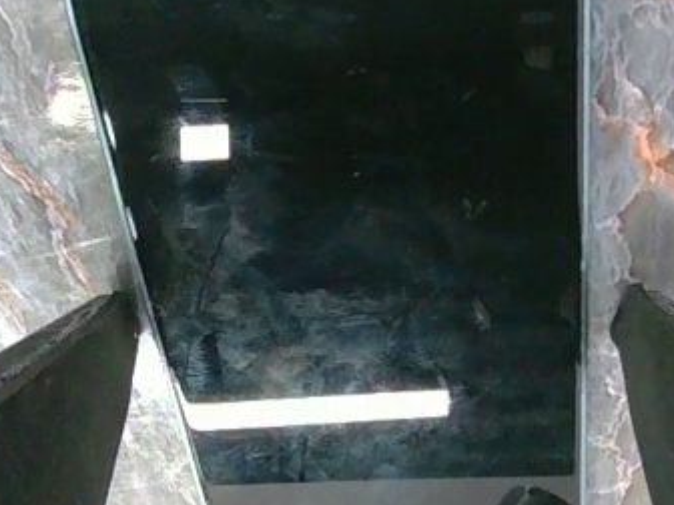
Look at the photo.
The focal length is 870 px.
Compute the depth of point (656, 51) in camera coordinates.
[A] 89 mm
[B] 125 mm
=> [B] 125 mm
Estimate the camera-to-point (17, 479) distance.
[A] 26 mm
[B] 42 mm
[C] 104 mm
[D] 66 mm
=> [C] 104 mm
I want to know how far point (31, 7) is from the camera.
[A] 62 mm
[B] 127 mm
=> [B] 127 mm
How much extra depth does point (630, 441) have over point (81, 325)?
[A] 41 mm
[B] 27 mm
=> [A] 41 mm
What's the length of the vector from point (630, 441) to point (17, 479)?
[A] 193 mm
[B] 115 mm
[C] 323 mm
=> [B] 115 mm
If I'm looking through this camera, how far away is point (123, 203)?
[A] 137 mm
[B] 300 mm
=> [A] 137 mm
